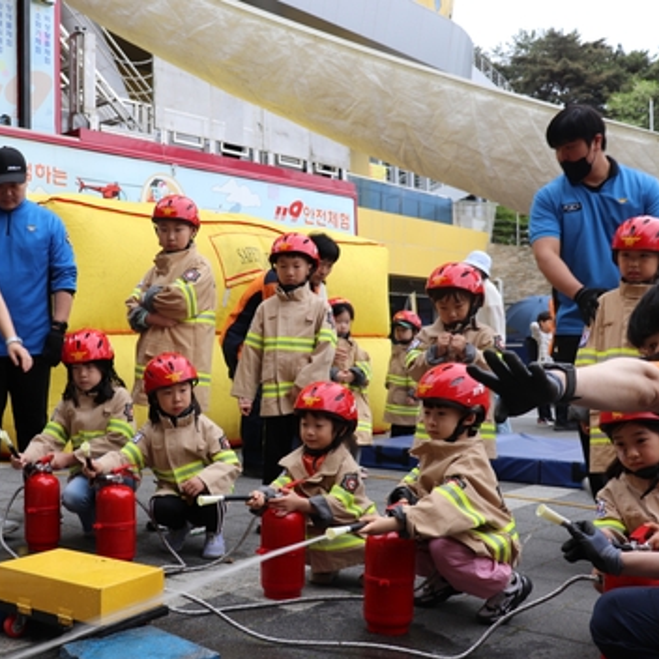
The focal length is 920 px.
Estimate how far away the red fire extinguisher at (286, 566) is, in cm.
407.0
